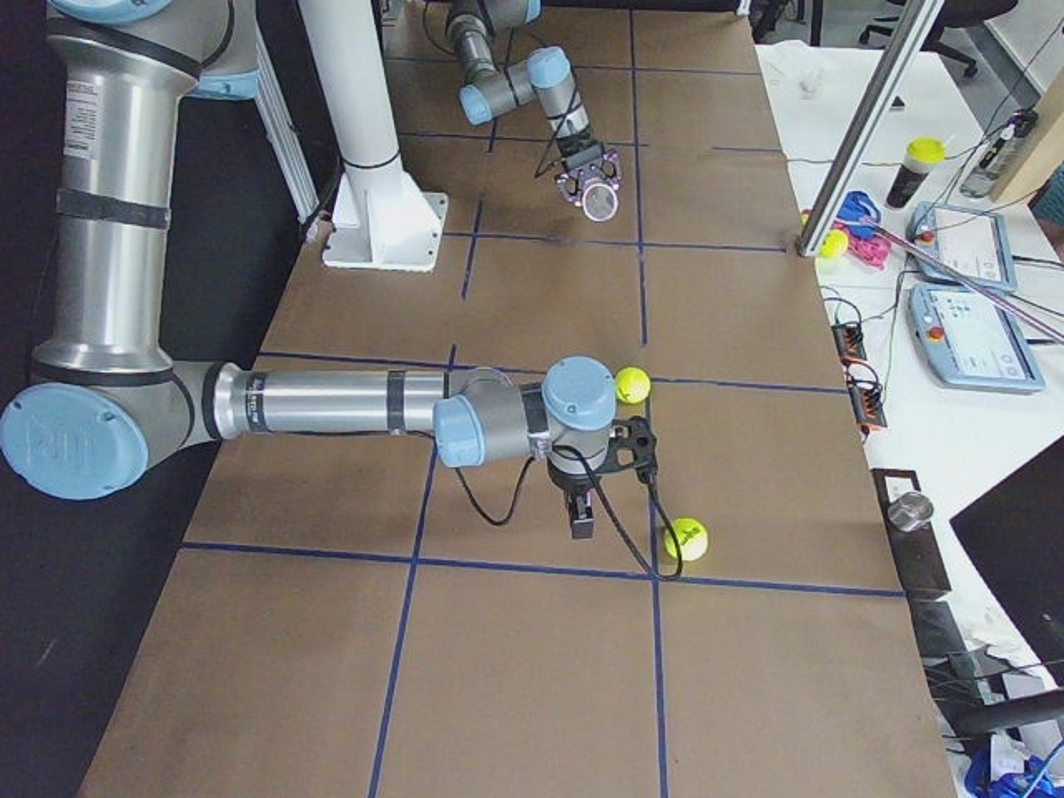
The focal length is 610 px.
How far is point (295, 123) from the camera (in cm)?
126.0
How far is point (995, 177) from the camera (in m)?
1.701
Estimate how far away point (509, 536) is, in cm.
104.8
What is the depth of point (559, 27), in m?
2.075
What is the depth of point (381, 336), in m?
1.300
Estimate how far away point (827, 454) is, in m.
1.136
